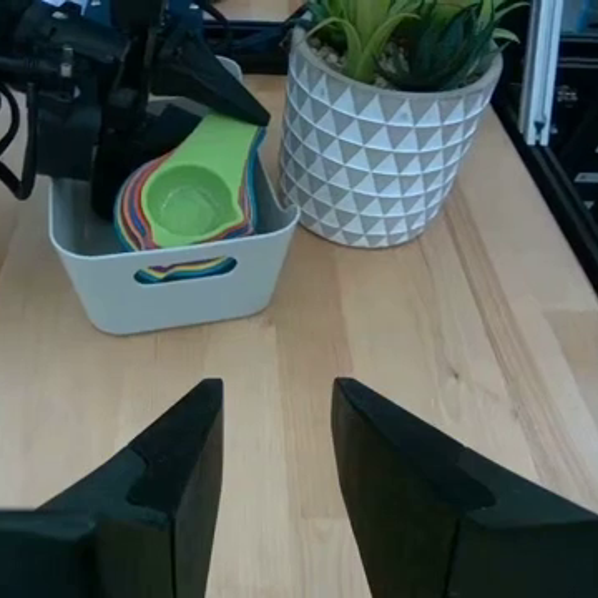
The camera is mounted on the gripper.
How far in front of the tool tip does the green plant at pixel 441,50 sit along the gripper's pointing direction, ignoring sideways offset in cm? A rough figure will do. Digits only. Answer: 24
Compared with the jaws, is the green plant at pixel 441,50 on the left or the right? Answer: right
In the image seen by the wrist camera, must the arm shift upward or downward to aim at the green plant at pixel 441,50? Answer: up
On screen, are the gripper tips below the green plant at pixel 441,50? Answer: yes
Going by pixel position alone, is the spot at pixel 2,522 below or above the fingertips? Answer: below
